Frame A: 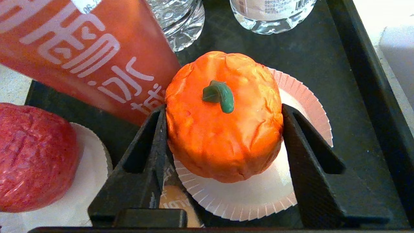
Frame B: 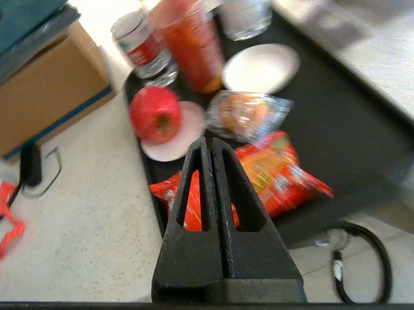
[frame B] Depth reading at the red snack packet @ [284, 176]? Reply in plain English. The estimated depth of the red snack packet @ [284, 176] from the camera is 31 centimeters.
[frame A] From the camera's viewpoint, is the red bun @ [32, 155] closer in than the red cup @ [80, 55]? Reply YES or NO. NO.
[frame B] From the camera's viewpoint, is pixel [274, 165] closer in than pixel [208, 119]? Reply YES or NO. YES.
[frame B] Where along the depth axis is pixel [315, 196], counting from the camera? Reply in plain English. Pixel [315, 196] appears at a camera distance of 32 centimeters.
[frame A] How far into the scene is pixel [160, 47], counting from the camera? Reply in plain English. As far as I can tell, pixel [160, 47] is 12 centimeters from the camera.
